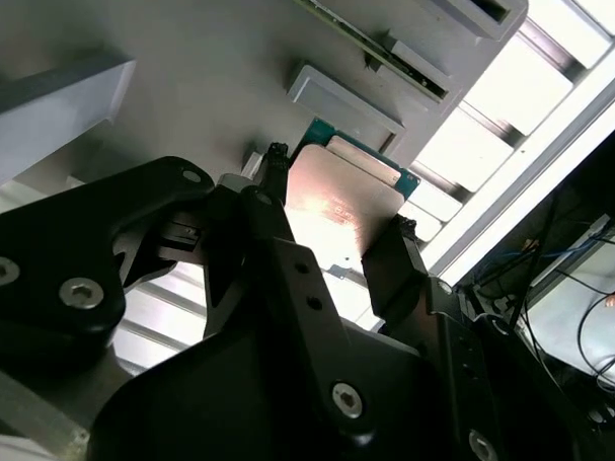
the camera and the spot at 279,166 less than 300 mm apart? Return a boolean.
true

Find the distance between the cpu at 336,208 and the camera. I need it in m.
Roughly 0.144 m.

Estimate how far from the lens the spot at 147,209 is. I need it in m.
That's 0.089 m.

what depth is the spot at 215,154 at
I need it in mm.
Roughly 209 mm.

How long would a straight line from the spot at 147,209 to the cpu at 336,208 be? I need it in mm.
Roughly 72 mm.

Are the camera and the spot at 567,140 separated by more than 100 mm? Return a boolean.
true

